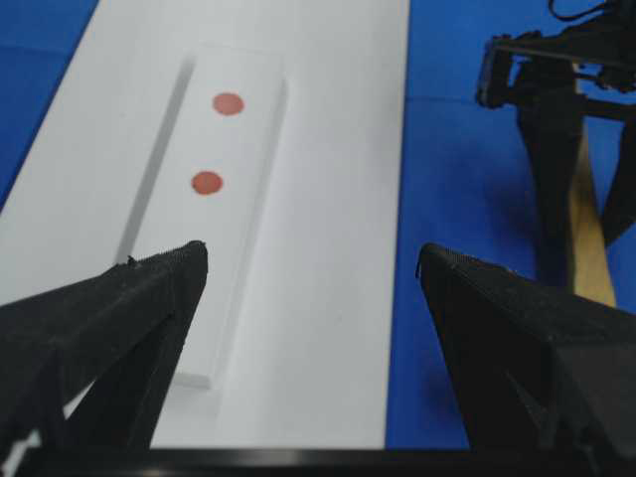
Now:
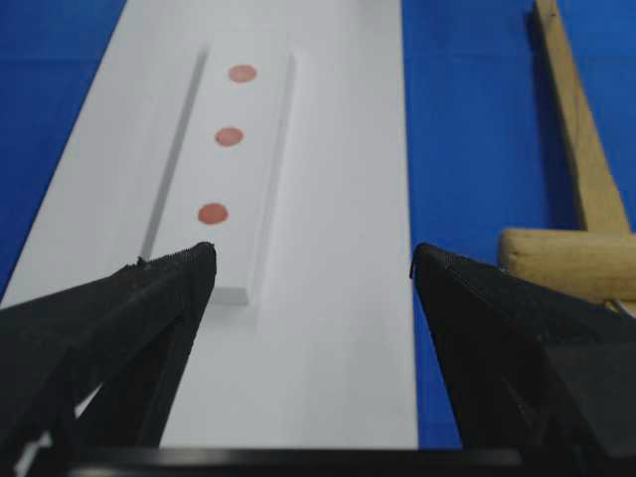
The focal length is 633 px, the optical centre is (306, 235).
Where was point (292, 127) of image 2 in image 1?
[277, 171]
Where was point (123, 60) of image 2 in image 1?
[97, 61]
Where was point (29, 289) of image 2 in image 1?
out of view
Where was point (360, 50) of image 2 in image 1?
[359, 82]
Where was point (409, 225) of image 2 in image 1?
[393, 305]
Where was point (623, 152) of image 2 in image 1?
[622, 241]
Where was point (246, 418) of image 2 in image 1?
out of view
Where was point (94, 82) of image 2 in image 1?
[62, 87]
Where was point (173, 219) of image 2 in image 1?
hidden
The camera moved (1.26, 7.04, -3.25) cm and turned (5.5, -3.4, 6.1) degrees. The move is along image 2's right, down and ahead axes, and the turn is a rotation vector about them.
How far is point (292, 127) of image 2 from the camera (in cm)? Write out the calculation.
Match in image 1: (277, 171)
Lens distortion: small
Corrected for the turn = (277, 171) rotated by (-5.5, 3.4, -6.1) degrees = (311, 233)
Parallax in y = 233 - 127 = 106 px
Pixels from centre = 233 - 235 = -2 px
Depth = (focal length × move down - pixels from centre × move ahead) / parallax = (633 × 7.04 - (-2) × (-3.25)) / 106 = (4456.32 - 6.5) / 106 = 4449.82 / 106 = 42.0 cm
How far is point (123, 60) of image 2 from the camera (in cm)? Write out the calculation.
Match in image 1: (97, 61)
Lens distortion: small
Corrected for the turn = (97, 61) rotated by (-5.5, 3.4, -6.1) degrees = (128, 147)
Parallax in y = 147 - 60 = 87 px
Pixels from centre = 147 - 235 = -88 px
Depth = (focal length × move down - pixels from centre × move ahead) / parallax = (633 × 7.04 - (-88) × (-3.25)) / 87 = (4456.32 - 286) / 87 = 4170.32 / 87 = 47.9 cm
